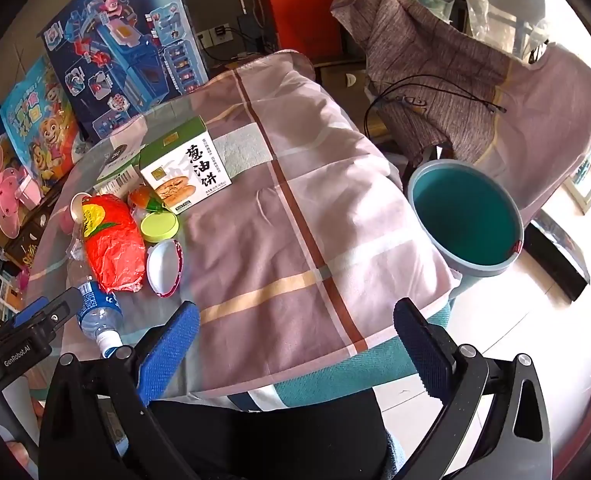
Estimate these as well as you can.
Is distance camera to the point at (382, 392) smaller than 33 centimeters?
no
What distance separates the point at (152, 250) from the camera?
The camera is 25.2 centimeters from the point at (152, 250).
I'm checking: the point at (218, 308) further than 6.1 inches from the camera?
yes
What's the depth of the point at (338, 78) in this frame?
Close to 59.7 centimeters.
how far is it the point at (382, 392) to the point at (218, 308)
It's about 57.1 centimeters.
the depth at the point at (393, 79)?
It's 47.6 centimeters away.
